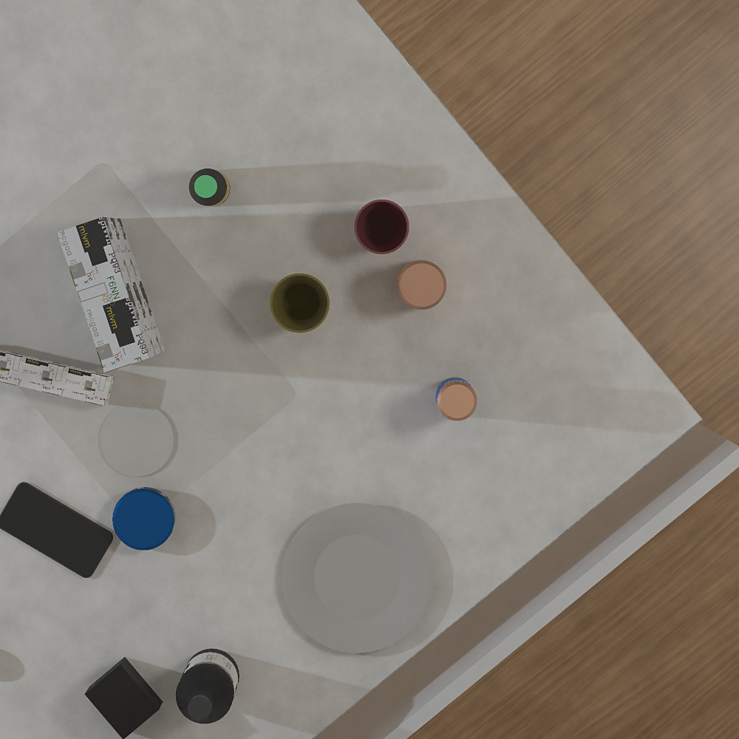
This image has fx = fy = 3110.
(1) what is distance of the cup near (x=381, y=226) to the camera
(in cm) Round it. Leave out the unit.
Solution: 427
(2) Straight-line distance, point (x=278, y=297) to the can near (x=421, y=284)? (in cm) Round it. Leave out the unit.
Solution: 21
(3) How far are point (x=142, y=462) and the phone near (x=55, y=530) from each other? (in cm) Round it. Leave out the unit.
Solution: 15
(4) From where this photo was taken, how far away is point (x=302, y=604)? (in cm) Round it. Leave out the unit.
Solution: 428
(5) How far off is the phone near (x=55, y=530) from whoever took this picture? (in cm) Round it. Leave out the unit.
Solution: 428
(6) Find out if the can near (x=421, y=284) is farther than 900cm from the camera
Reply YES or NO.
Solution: NO
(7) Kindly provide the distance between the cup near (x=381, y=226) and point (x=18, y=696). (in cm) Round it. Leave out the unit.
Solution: 82
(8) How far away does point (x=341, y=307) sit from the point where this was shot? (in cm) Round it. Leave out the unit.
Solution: 428
